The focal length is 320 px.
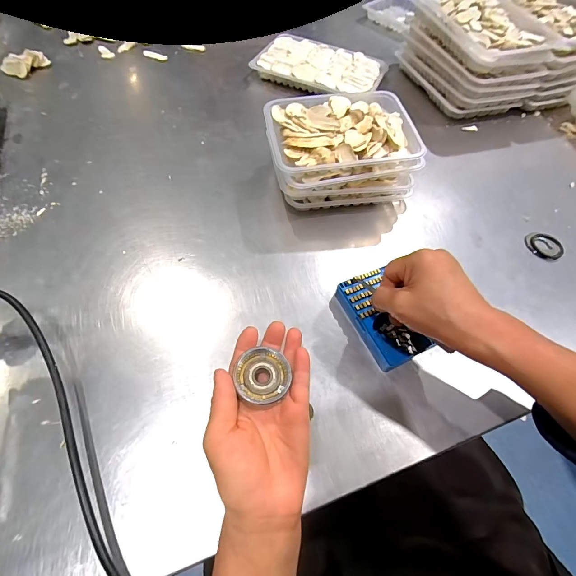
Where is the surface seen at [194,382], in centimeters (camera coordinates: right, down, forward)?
(-9.1, 9.2, 31.7)

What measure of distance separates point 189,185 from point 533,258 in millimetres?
477

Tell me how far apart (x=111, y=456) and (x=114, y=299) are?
0.157m

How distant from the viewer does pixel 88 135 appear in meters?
0.492

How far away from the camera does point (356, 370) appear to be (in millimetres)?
331

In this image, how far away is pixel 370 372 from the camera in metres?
0.331

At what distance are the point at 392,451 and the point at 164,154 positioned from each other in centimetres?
48.3

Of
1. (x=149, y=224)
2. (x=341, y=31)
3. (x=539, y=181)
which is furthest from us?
(x=341, y=31)

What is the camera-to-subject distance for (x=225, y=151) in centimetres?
50.4

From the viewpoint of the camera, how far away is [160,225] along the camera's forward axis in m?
0.413

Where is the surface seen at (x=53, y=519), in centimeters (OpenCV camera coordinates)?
(-18.3, 18.1, 25.3)

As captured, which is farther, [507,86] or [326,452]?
[507,86]

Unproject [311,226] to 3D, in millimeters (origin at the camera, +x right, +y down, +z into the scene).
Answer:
(31, -81, 431)

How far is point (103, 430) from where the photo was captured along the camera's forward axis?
0.948 ft

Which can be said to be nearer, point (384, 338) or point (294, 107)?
point (384, 338)

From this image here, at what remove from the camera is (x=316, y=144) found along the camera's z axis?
38.7 centimetres

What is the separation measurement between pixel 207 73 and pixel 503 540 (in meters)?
0.804

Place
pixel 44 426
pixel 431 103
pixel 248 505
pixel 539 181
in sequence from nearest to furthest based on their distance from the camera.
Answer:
pixel 248 505 < pixel 44 426 < pixel 539 181 < pixel 431 103

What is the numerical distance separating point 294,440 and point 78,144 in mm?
512

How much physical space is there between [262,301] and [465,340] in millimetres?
205

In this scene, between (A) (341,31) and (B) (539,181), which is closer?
(B) (539,181)

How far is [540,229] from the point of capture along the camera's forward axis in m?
0.455

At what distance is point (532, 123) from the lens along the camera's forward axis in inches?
23.59
